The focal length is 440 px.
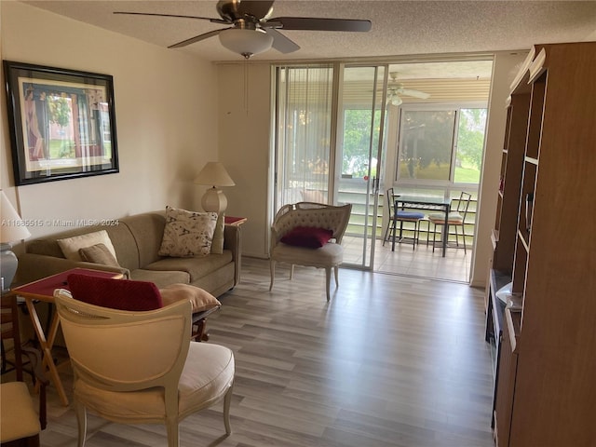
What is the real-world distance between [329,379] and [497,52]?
11.6 ft

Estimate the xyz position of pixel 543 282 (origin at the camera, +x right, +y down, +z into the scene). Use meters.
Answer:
(1.02, 0.25, 1.85)

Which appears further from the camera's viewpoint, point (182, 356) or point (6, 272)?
point (6, 272)

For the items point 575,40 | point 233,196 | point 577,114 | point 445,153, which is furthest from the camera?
point 445,153

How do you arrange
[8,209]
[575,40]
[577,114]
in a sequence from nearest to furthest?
[577,114] → [8,209] → [575,40]

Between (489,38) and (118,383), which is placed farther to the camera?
(489,38)

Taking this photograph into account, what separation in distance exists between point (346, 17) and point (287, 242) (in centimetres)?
218

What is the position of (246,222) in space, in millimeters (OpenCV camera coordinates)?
(-663, -18, 5691)

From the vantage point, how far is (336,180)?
5281mm

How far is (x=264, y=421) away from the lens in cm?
249

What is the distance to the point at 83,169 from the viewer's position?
3.63m

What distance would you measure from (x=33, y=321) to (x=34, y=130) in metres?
1.41

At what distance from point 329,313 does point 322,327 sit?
32 cm

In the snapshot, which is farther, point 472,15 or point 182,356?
point 472,15

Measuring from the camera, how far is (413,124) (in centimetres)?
699

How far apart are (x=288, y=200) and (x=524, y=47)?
2.96m

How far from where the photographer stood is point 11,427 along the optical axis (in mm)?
1665

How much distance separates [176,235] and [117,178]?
2.41 feet

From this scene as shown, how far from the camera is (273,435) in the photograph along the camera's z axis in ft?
7.80

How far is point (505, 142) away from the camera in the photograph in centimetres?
405

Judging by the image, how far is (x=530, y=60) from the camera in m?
2.13

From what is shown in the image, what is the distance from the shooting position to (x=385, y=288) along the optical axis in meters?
4.76

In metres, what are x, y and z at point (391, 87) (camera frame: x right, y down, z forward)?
(1.23, -1.80, 5.84)
